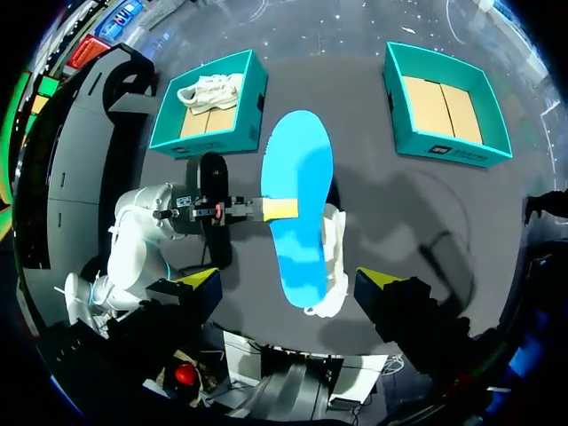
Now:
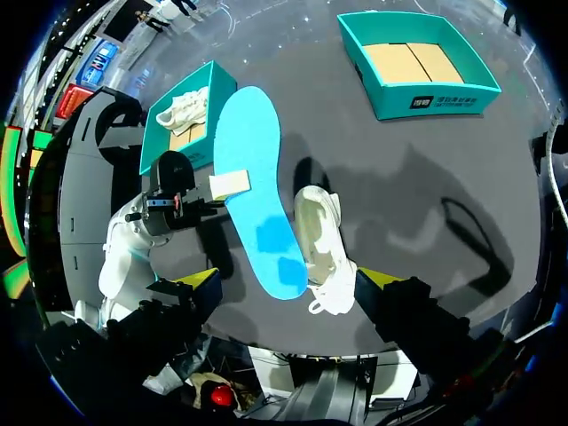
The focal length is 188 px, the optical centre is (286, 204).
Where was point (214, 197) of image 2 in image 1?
[265, 219]
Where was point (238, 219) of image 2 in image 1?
[279, 241]
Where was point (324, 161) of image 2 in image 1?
[340, 179]
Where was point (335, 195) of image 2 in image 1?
[344, 213]
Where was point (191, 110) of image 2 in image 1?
[216, 94]
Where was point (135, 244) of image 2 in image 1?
[150, 234]
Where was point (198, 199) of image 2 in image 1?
[246, 215]
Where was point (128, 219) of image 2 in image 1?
[158, 216]
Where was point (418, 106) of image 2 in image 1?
[436, 151]
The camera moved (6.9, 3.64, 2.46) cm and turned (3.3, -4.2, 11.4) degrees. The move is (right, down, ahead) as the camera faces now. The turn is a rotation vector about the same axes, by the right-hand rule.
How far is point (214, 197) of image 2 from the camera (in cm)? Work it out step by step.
In image 1: (265, 219)
Lens distortion: small
With the camera's turn undone = (265, 219) rotated by (-3.3, 4.2, -11.4) degrees = (283, 232)
Disparity in x = 283 − 214 = 69 px
Pixels from centre = 283 − 286 = -3 px
Depth = (focal length × move right − pixels from centre × move ahead) ÷ disparity = (188 × 6.9 − (-3) × 2.46) ÷ 69 = (1297.2 − (-7.38)) ÷ 69 = 1304.58 ÷ 69 = 18.9 cm
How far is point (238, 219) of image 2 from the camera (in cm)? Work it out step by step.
In image 1: (279, 241)
Lens distortion: small
With the camera's turn undone = (279, 241) rotated by (-3.3, 4.2, -11.4) degrees = (301, 252)
Disparity in x = 301 − 238 = 63 px
Pixels from centre = 301 − 286 = 15 px
Depth = (focal length × move right − pixels from centre × move ahead) ÷ disparity = (188 × 6.9 − 15 × 2.46) ÷ 63 = (1297.2 − 36.9) ÷ 63 = 1260.3 ÷ 63 = 20.0 cm
